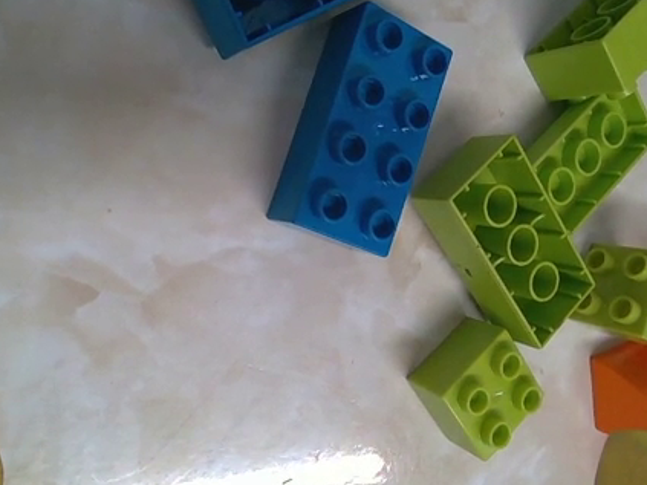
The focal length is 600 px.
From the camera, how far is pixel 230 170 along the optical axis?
0.168 m

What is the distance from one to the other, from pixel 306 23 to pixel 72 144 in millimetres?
74

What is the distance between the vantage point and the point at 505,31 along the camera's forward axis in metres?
0.208

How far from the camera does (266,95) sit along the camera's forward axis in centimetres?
17.0

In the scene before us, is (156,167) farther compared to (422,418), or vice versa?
(422,418)

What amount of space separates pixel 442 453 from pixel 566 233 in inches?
3.43

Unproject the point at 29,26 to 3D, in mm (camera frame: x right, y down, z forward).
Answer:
(-71, -52, 141)

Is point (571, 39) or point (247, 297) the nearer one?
point (247, 297)

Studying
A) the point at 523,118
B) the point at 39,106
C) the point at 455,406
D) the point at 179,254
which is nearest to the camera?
the point at 39,106

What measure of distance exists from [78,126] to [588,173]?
16.8 centimetres

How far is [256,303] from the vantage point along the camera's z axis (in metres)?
0.175

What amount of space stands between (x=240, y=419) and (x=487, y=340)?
0.269 ft

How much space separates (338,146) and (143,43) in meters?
0.057

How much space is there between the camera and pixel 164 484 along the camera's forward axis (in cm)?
16.8

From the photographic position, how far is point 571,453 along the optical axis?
24.6 centimetres

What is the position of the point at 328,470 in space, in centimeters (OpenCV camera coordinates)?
(0.1, 7.3, 19.3)

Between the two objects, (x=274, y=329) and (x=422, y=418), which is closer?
(x=274, y=329)

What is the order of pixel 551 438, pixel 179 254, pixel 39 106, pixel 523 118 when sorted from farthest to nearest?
pixel 551 438 > pixel 523 118 > pixel 179 254 > pixel 39 106

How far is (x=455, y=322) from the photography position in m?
0.211

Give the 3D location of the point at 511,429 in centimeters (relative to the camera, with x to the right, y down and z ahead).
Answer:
(6.2, 6.2, 20.1)

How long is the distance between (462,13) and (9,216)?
151 mm

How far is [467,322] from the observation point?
210mm

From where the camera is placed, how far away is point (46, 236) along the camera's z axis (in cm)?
14.7
